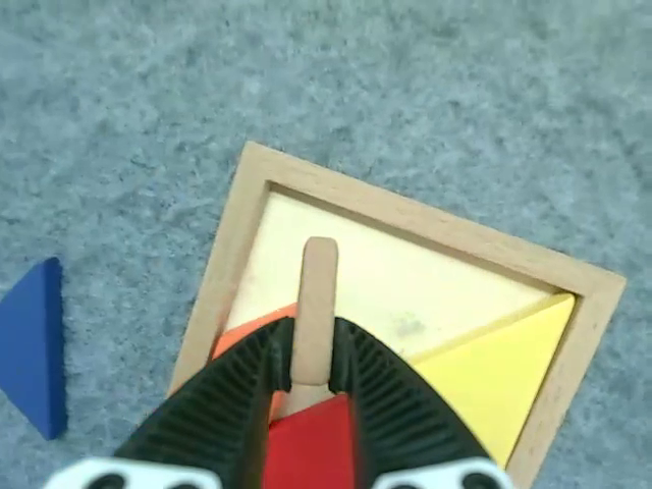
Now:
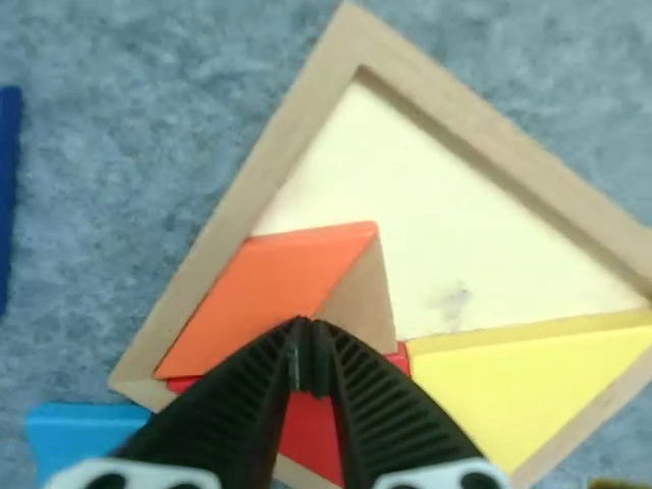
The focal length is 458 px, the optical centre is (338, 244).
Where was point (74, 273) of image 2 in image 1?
[110, 384]
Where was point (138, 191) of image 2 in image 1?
[143, 310]
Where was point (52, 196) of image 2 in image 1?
[87, 329]
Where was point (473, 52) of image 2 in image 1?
[346, 150]
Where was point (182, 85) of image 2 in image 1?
[159, 227]
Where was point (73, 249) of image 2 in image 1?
[107, 365]
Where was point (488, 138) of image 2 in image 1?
[368, 204]
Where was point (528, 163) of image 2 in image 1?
[405, 214]
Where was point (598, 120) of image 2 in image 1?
[456, 169]
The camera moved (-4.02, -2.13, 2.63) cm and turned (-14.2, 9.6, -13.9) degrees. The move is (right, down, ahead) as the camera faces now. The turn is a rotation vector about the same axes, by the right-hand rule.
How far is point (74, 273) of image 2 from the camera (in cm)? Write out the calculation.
Same point in image 1: (110, 384)
Lens distortion: small
With the camera's turn undone = (110, 384) rotated by (14.2, -9.6, 13.9) degrees = (-2, 204)
Shift in x = -2 - 74 = -76 px
Pixels from centre = -2 - 338 = -340 px
Depth = (focal length * move right - pixels from centre * move ahead) / shift = (458 * (-4.02) - (-340) * 2.63) / (-76) = (-1841.16 - (-894.2)) / (-76) = -946.96 / (-76) = 12.5 cm
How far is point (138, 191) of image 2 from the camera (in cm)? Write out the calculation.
Same point in image 1: (143, 310)
Lens distortion: small
With the camera's turn undone = (143, 310) rotated by (14.2, -9.6, 13.9) degrees = (46, 134)
Shift in x = 46 - 138 = -92 px
Pixels from centre = 46 - 338 = -292 px
Depth = (focal length * move right - pixels from centre * move ahead) / shift = (458 * (-4.02) - (-292) * 2.63) / (-92) = (-1841.16 - (-767.96)) / (-92) = -1073.2 / (-92) = 11.7 cm
